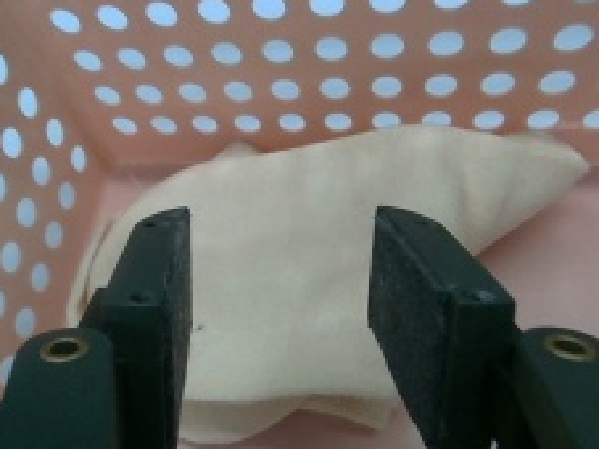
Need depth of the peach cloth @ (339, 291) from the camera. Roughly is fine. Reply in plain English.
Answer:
14 cm.
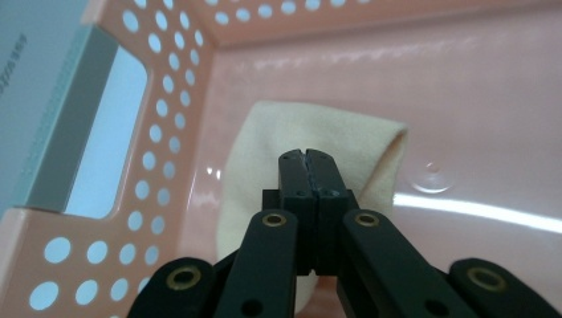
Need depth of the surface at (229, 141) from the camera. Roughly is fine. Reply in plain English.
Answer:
18 cm.
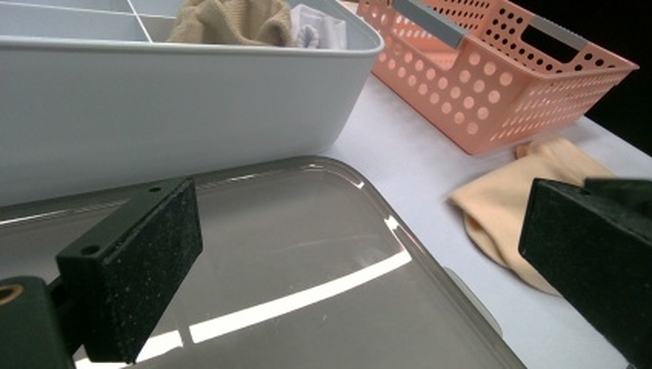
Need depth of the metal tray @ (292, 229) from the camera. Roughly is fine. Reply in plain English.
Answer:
17 cm.
